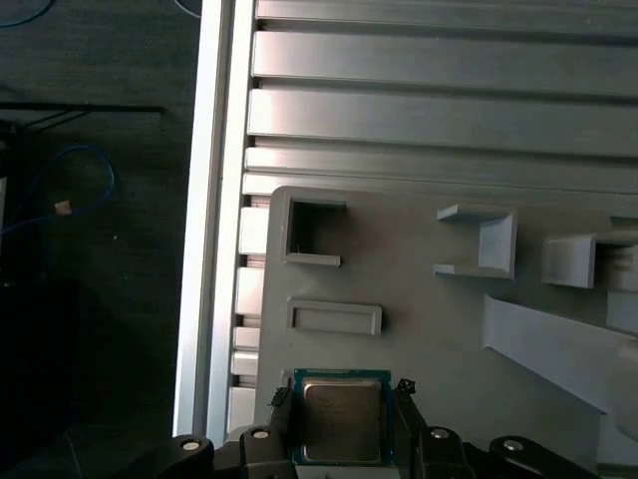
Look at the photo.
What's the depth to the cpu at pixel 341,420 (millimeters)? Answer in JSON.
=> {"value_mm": 149}
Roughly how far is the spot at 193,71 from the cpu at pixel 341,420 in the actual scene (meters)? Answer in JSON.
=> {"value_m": 1.21}
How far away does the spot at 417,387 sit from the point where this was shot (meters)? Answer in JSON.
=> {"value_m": 0.25}
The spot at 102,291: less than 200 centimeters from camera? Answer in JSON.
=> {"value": true}
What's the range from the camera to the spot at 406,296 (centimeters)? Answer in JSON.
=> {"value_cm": 25}
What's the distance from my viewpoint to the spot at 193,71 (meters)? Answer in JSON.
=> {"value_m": 1.14}
